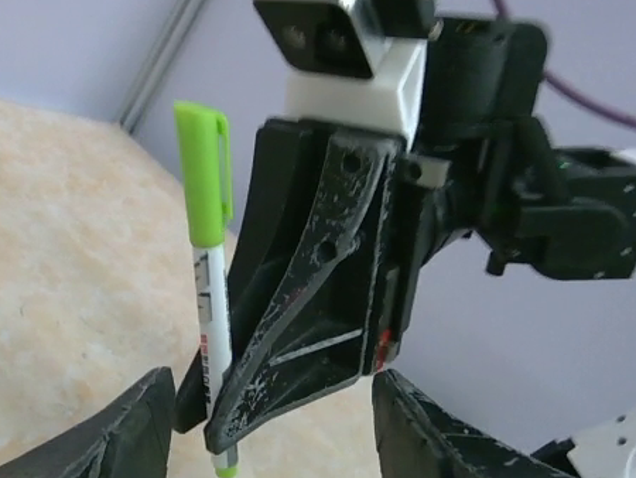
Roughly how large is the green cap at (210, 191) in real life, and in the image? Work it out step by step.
Actual size ≈ 4.0 cm
Opposite edges: (199, 105), (217, 245)
Size in pixels = √((217 - 199)² + (245 - 105)²) = 141 px
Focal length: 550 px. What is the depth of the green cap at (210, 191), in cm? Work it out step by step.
Depth = focal length × actual size / size in pixels = 550 × 4.0 / 141 = 15.6 cm
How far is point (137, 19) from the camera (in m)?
0.795
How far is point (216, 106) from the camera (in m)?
0.851
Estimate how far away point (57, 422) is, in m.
0.358
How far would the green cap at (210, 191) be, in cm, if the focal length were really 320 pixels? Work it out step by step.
Depth = focal length × actual size / size in pixels = 320 × 4.0 / 141 = 9.1 cm
